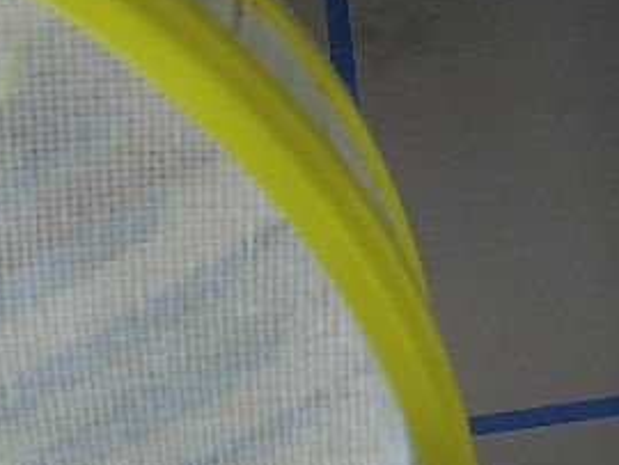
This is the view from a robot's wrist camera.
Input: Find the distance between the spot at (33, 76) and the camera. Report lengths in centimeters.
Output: 14.6 cm
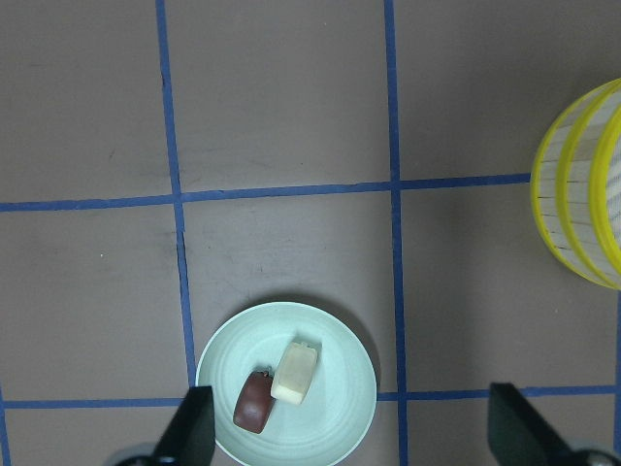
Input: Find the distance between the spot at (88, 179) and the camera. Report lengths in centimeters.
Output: 50.5 cm
